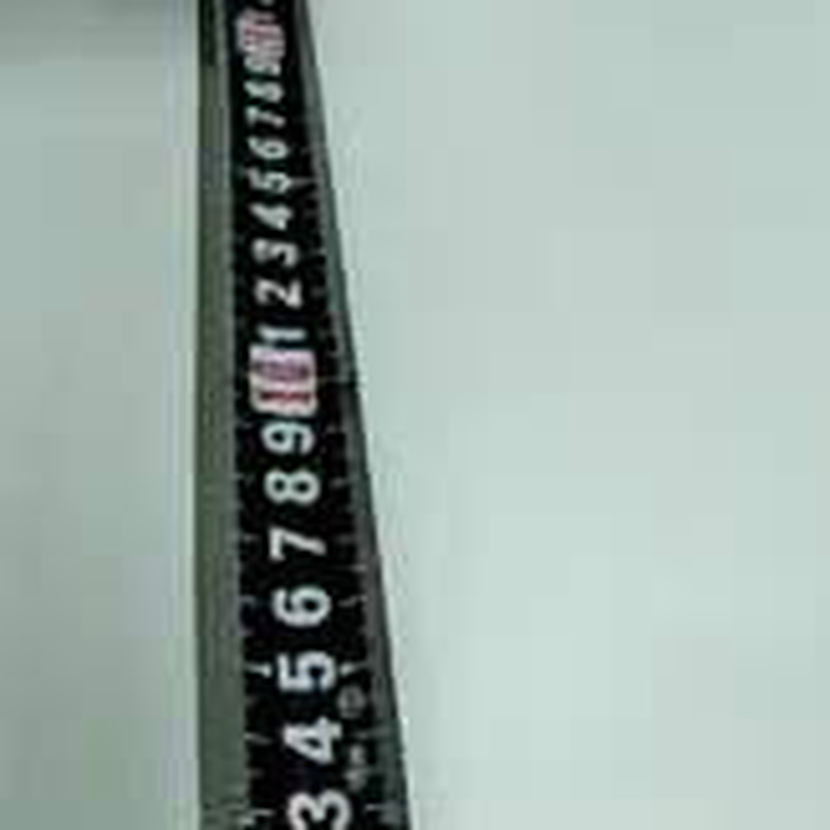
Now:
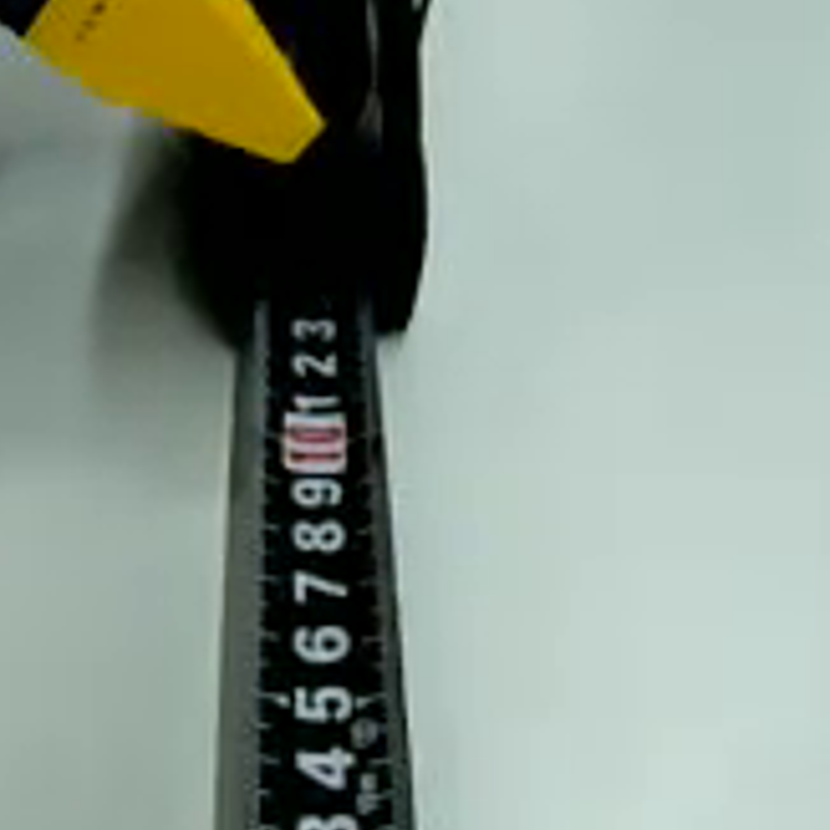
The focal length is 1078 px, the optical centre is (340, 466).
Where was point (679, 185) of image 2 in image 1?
out of view
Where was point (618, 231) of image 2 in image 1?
out of view
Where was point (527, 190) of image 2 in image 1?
out of view
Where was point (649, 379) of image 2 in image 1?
[515, 3]
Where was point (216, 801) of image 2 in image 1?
[191, 246]
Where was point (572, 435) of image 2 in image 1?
[455, 33]
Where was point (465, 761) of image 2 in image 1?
[379, 217]
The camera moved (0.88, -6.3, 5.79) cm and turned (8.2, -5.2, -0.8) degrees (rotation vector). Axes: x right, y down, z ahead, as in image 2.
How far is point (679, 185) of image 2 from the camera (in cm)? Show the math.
Match in image 1: out of view, so can't triangulate
Depth by eye ≈ 24.9 cm
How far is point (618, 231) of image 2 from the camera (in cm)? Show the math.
Match in image 1: out of view, so can't triangulate
Depth by eye ≈ 23.7 cm
